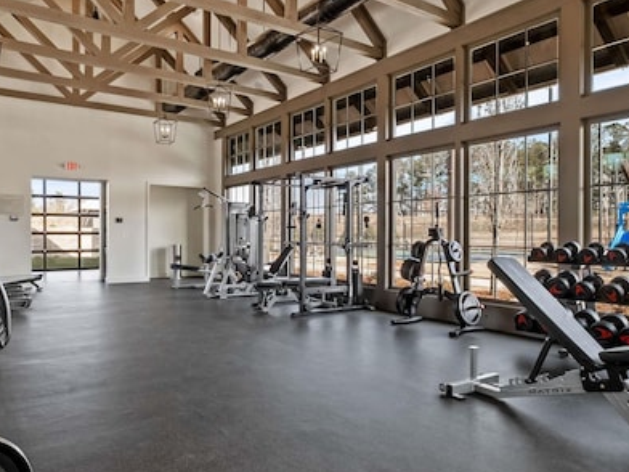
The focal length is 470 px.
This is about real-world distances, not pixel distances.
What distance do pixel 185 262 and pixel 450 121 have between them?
785 centimetres

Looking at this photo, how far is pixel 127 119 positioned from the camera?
1076 centimetres

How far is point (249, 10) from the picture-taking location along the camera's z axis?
5.72m

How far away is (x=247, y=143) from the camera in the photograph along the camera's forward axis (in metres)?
11.1

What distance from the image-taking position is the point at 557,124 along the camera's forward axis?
5577 millimetres

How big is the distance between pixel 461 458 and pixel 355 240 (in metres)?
5.72

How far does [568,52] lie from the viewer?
538 cm

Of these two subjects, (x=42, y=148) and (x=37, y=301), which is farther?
(x=42, y=148)

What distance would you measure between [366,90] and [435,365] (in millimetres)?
5077

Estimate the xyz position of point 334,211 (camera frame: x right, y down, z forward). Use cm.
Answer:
(31, -43, 812)

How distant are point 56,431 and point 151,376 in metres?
1.13

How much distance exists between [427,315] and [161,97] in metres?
6.49

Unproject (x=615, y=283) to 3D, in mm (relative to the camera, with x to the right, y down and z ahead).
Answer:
(2693, 417, 4607)

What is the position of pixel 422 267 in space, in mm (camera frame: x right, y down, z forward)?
(1398, 401, 6451)

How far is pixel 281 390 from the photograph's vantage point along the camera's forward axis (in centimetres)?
361

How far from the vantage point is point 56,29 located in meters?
9.63

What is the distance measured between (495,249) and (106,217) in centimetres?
829

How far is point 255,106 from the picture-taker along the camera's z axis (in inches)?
423

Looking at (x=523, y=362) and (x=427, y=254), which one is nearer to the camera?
(x=523, y=362)

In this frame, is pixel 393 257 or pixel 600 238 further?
pixel 393 257

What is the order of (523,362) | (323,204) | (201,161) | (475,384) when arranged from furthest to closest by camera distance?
(201,161), (323,204), (523,362), (475,384)

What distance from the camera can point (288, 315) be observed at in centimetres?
696

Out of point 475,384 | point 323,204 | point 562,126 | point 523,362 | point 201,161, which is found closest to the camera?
point 475,384
